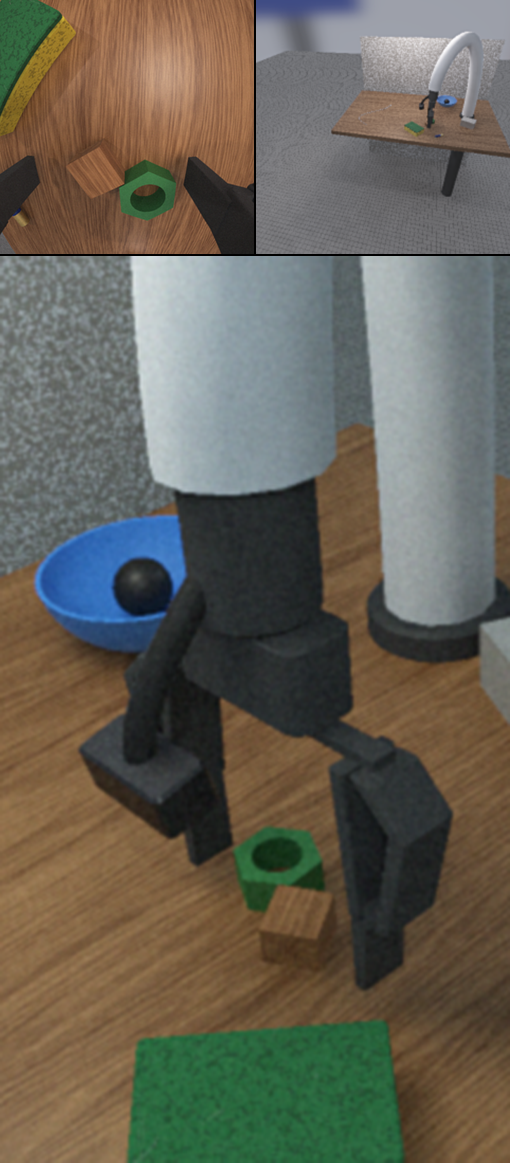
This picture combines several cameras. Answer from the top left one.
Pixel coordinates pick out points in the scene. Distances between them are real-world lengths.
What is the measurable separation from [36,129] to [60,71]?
0.05m

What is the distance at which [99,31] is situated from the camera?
95 millimetres

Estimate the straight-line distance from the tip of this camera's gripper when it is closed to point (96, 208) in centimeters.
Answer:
5.0

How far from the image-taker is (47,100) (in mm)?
104

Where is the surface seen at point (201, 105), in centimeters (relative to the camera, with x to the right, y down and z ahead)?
(5.7, -1.6, 10.5)

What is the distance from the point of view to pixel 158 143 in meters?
0.11

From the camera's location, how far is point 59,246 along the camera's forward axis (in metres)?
0.14

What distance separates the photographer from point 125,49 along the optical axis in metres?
0.10

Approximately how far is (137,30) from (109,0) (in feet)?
0.12

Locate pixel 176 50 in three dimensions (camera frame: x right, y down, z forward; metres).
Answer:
(0.037, -0.056, 0.098)

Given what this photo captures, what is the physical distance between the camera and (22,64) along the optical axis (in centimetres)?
6.8

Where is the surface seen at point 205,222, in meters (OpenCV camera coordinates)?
(0.086, 0.104, 0.127)

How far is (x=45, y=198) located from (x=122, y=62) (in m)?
0.14

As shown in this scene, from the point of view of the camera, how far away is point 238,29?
0.09m

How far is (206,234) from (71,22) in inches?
9.97

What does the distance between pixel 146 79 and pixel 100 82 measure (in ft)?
0.10

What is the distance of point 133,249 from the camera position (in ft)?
0.44

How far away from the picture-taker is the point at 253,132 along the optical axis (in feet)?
0.36

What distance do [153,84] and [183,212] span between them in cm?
11.8
